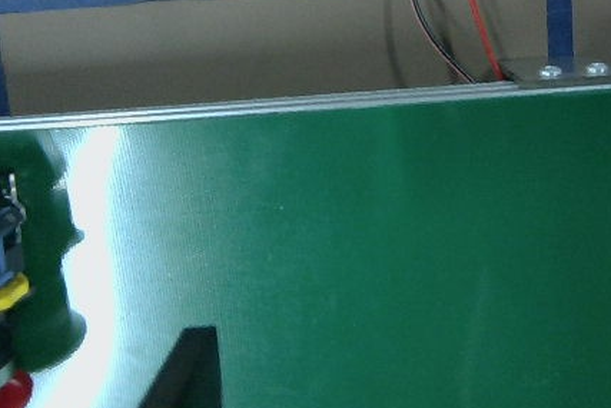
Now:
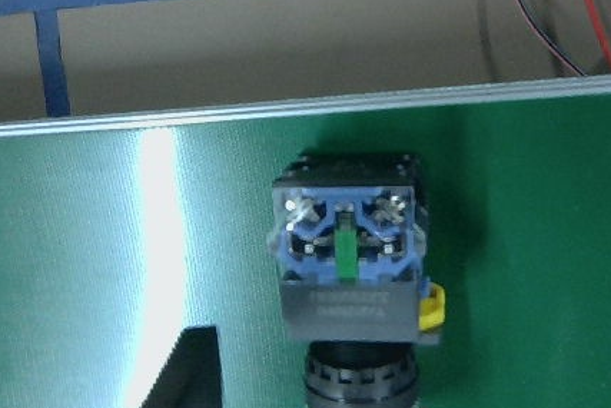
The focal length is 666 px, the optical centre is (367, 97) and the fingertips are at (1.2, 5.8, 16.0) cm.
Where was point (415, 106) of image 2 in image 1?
[326, 111]
